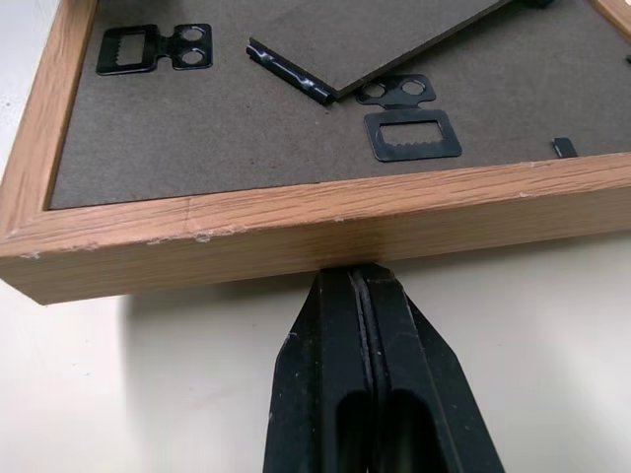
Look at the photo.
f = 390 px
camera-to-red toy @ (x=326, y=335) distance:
not in frame
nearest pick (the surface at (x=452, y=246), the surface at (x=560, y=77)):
the surface at (x=452, y=246)
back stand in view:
1
